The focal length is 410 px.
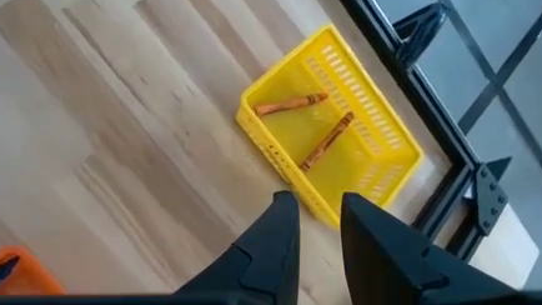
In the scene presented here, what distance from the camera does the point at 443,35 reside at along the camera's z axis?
1.77 meters

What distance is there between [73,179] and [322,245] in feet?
0.72

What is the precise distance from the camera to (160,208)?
0.32 meters

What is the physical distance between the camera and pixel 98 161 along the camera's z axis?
0.30 meters

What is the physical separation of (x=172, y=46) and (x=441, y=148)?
0.32 m

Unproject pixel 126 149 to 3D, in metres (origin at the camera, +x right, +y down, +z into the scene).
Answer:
(-0.110, -0.003, 0.314)

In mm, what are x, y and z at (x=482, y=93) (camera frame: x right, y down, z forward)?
(991, -278, 1843)

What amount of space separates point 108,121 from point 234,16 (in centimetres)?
14.5

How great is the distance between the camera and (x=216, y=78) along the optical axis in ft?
1.15

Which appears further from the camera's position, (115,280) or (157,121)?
(157,121)

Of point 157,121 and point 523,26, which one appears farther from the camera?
point 523,26

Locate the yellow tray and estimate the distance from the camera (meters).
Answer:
(336,134), 0.380 meters

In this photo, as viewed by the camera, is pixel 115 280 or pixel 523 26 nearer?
pixel 115 280

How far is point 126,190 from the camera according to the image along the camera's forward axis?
1.020ft

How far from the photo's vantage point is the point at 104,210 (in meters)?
0.30

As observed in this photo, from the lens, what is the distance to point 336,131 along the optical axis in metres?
0.38

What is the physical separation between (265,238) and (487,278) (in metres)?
0.04

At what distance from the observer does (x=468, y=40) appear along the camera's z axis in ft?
6.05
